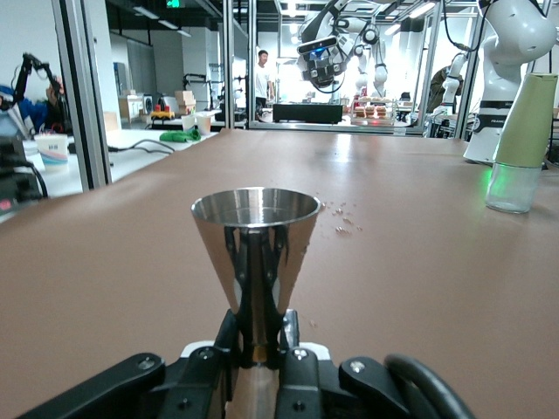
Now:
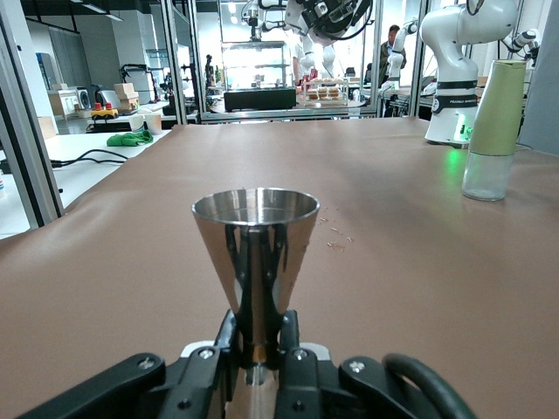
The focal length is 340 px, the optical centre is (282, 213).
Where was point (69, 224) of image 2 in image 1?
[113, 191]
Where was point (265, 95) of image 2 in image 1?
[312, 109]
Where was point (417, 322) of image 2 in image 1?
[401, 295]
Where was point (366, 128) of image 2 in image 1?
[406, 145]
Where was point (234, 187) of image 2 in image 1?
[263, 179]
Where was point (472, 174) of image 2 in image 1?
[496, 185]
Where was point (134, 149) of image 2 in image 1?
[182, 145]
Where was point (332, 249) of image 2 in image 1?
[340, 233]
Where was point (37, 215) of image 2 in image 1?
[90, 180]
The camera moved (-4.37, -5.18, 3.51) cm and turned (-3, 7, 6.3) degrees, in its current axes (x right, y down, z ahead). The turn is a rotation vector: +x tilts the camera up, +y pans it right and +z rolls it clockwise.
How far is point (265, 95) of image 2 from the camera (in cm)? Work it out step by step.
In image 1: (312, 109)
Lens distortion: small
With the camera's turn undone = (312, 109) rotated by (3, -7, -6.3) degrees = (258, 89)
Parallax in x = 258 - 265 = -7 px, too small to triangulate
Estimated depth ≈ 226.7 cm
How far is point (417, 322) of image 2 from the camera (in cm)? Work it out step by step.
In image 1: (401, 295)
Lens distortion: small
With the camera's turn undone = (401, 295) rotated by (3, -7, -6.3) degrees = (362, 263)
Parallax in y = 263 - 322 = -59 px
Pixels from centre = 263 - 213 = 50 px
Depth = (focal length · move down - pixels from centre · move ahead) / parallax = (340 · (-5.18) - 50 · 3.51) / (-59) = (-1761.2 - 175.5) / (-59) = -1936.7 / (-59) = 32.8 cm
